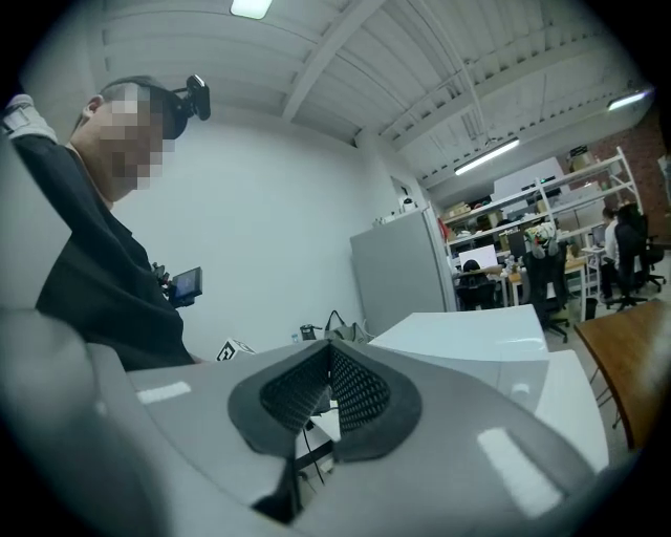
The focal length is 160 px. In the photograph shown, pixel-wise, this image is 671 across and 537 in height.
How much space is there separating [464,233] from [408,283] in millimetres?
2601

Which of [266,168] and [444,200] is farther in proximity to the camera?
[444,200]

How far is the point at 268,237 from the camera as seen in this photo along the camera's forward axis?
0.88 metres

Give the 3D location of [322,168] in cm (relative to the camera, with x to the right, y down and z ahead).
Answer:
(-11.2, -84.0, 124.3)

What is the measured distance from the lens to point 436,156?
2155 mm

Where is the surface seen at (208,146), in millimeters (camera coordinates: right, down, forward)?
(-835, -785, 725)

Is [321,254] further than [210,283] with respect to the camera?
Yes

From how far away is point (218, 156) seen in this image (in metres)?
0.76

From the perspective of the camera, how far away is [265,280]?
0.83 metres

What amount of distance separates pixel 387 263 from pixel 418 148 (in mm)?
2289

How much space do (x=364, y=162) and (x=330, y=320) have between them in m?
1.67

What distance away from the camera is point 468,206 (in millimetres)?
2215

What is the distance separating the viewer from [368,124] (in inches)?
58.06

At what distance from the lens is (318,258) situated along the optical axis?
104.8 centimetres

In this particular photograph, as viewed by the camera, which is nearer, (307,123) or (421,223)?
(421,223)

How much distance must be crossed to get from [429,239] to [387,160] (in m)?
1.30

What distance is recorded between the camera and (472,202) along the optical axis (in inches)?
120.99

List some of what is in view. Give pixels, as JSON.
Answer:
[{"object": "microwave", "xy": [478, 335]}]
